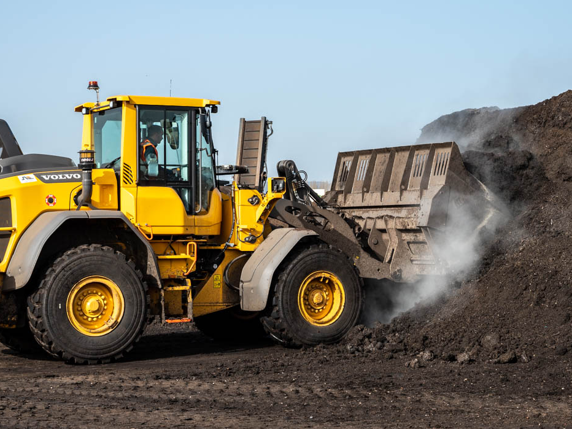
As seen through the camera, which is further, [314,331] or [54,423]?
[314,331]

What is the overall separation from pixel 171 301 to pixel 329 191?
3.49 meters

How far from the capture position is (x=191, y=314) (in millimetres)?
10383

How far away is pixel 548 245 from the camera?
430 inches

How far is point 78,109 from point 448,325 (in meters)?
4.93

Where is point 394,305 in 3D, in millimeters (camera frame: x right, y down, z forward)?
(1387, 1163, 11949)

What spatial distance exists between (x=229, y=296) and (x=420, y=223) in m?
2.47

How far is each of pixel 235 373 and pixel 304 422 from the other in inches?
100

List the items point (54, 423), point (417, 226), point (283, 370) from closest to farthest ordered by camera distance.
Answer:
point (54, 423) < point (283, 370) < point (417, 226)

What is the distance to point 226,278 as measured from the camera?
35.9ft

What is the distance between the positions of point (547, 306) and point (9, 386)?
222 inches

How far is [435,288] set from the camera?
11489 millimetres

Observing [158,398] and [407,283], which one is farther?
[407,283]

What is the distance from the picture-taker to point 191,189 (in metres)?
10.6

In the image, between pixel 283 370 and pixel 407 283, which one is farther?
pixel 407 283

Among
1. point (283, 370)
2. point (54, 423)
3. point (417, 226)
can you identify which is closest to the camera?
point (54, 423)

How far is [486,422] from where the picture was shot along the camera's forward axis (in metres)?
6.96

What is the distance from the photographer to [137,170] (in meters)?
10.3

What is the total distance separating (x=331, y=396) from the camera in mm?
8140

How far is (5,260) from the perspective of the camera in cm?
974

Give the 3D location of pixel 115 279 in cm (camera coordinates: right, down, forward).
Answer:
(-179, 68, 983)

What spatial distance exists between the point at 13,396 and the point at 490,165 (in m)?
6.58

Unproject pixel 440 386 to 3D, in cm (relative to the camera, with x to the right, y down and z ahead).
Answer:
(140, 156, 846)
